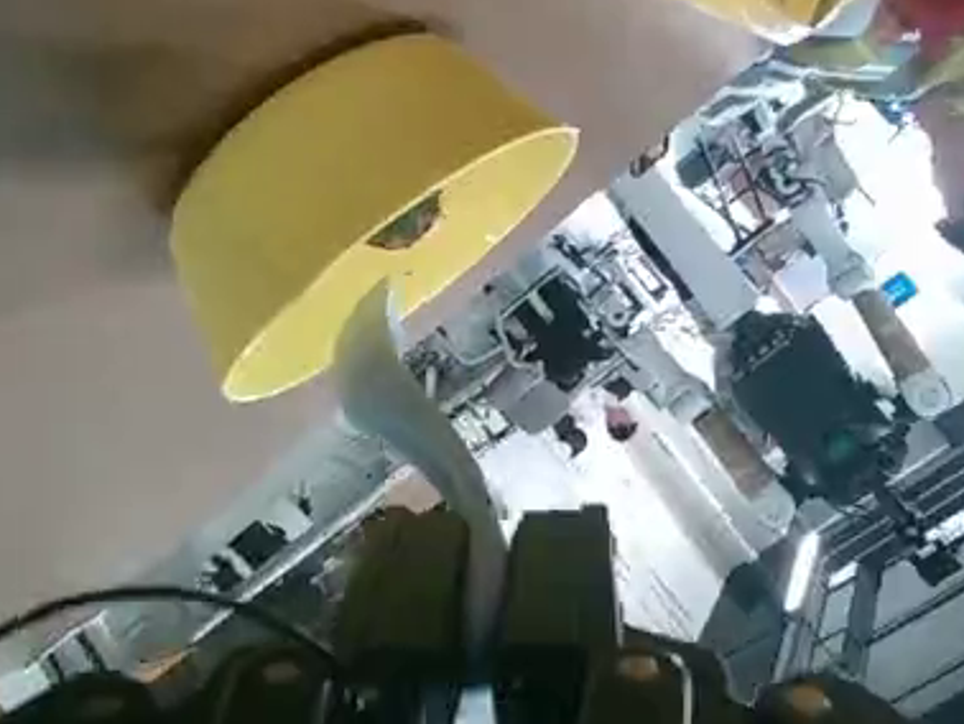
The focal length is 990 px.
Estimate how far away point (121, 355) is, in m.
0.331
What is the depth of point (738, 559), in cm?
718.3
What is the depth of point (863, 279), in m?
2.195
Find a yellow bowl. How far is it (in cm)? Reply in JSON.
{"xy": [279, 240], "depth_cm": 22.2}
